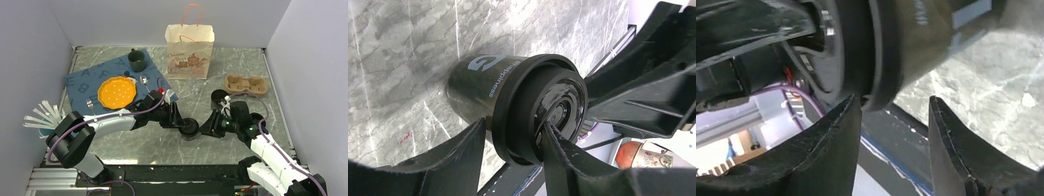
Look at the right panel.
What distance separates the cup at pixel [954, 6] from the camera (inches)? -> Somewhere near 7 inches.
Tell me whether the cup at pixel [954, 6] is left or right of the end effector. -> From what I can see, right.
